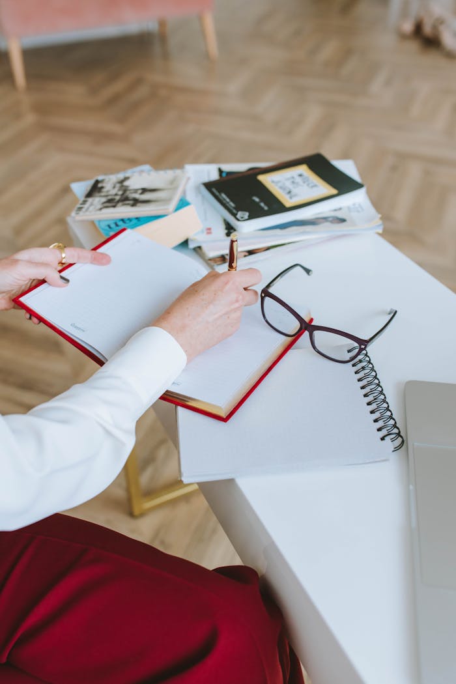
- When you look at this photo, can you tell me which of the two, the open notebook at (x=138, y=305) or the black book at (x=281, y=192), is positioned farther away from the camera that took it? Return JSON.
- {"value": "black book"}
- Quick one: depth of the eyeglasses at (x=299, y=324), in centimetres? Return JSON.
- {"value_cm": 97.2}
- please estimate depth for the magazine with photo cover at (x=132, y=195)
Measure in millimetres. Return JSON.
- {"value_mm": 1179}
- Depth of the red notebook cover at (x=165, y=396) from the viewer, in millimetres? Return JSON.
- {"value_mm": 911}
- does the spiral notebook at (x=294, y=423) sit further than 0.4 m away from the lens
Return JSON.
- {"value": true}
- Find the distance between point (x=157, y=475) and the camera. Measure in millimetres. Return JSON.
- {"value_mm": 1473}
